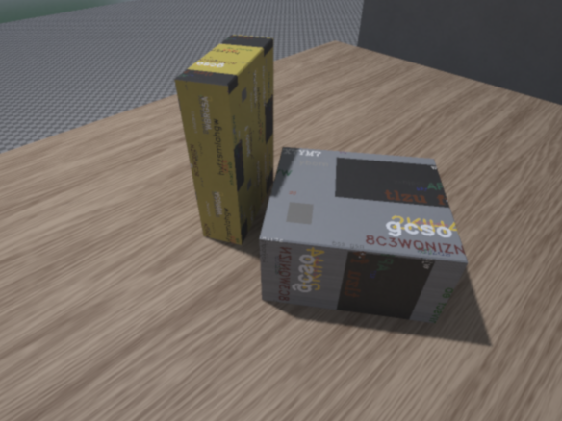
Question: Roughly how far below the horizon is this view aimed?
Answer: Around 42°

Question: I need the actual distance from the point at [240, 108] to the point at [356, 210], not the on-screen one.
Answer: Around 3.7 in

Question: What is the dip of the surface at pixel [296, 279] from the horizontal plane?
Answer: Around 90°

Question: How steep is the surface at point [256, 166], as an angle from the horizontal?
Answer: Around 90°

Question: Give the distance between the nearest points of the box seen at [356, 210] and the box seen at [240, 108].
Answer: Around 0.7 in

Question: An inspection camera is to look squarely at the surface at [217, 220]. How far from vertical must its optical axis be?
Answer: Around 90°

